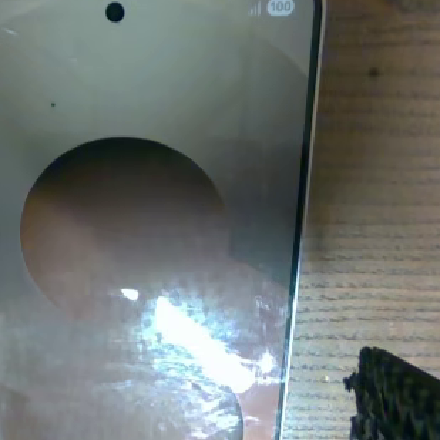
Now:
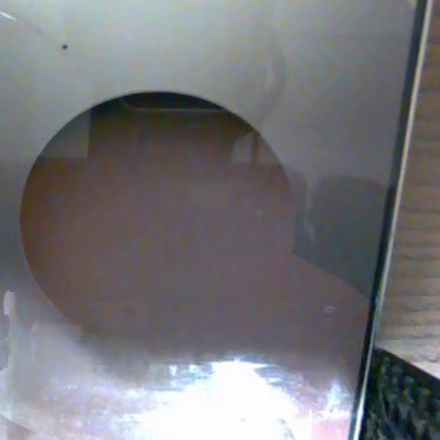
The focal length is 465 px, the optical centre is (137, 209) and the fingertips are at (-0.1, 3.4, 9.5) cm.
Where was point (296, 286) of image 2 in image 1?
[233, 281]
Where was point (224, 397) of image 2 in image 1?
[180, 368]
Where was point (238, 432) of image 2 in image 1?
[194, 396]
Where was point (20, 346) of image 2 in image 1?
[21, 331]
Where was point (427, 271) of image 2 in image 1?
[340, 268]
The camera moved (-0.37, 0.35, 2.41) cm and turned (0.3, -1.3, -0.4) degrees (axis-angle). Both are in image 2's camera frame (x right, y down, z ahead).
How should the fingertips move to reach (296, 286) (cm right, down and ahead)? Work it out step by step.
Same point in image 1: (233, 281)
Lens distortion: small
Corrected for the turn = (233, 281) rotated by (-0.3, 1.3, 0.4) degrees = (244, 285)
Shift in x = 244 - 296 = -52 px
Pixels from centre = 244 - 137 = 107 px
Depth = (focal length * move right - pixels from centre * move ahead) / shift = (465 * (-0.37) - 107 * 2.41) / (-52) = (-172.05 - 257.87) / (-52) = -429.92 / (-52) = 8.3 cm
Right of the camera = (x - centre x) * depth / focal length = (296 - 137) * 8.3 / 465 = 2.8 cm
Down from the camera = (y - centre y) * depth / focal length = (286 - 209) * 8.3 / 465 = 1.4 cm
From the fingertips = (right, down, depth) - fingertips = (2.8, 1.4, 8.3) - (-0.1, 3.4, 9.5) = (2.9, -2.0, -1.2) cm
Between the fingers? no
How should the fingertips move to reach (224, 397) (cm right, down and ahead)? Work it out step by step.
Same point in image 1: (180, 368)
Lens distortion: small
Corrected for the turn = (180, 368) rotated by (-0.3, 1.3, 0.4) degrees = (190, 371)
Shift in x = 190 - 224 = -34 px
Pixels from centre = 190 - 137 = 53 px
Depth = (focal length * move right - pixels from centre * move ahead) / shift = (465 * (-0.37) - 53 * 2.41) / (-34) = (-172.05 - 127.73) / (-34) = -299.78 / (-34) = 8.8 cm
Right of the camera = (x - centre x) * depth / focal length = (224 - 137) * 8.8 / 465 = 1.6 cm
Down from the camera = (y - centre y) * depth / focal length = (397 - 209) * 8.8 / 465 = 3.6 cm
From the fingertips = (right, down, depth) - fingertips = (1.6, 3.6, 8.8) - (-0.1, 3.4, 9.5) = (1.7, 0.2, -0.7) cm
Between the fingers? yes
